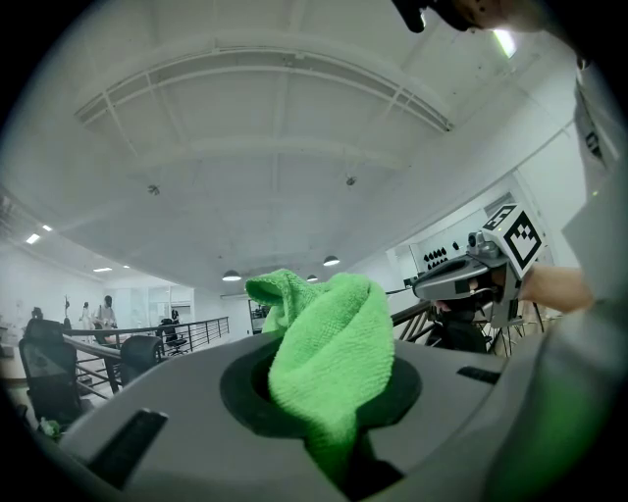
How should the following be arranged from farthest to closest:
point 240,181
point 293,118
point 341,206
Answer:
point 341,206
point 240,181
point 293,118

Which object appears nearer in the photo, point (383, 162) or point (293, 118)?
point (293, 118)

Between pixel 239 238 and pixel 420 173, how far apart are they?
16.327ft

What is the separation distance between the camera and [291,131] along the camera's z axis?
191.8 cm

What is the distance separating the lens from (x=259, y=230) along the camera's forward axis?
13.490 ft

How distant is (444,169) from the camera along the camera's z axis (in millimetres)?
2070

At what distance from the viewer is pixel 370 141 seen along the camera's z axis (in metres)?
2.242

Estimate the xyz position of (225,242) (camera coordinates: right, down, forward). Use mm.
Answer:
(-2776, -270, 4136)

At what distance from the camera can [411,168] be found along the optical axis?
2.686 metres

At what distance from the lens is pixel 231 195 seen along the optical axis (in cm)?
276.9

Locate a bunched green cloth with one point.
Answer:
(329,358)

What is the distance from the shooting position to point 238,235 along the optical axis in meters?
4.078

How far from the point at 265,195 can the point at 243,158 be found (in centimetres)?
98.3

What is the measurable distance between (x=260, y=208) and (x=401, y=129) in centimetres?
337.9

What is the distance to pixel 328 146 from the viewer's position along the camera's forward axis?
2262 mm

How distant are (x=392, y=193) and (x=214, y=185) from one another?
398.3cm

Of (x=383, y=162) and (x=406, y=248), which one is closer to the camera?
(x=383, y=162)

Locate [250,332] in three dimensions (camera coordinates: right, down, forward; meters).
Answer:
(-3.508, 4.417, 7.048)
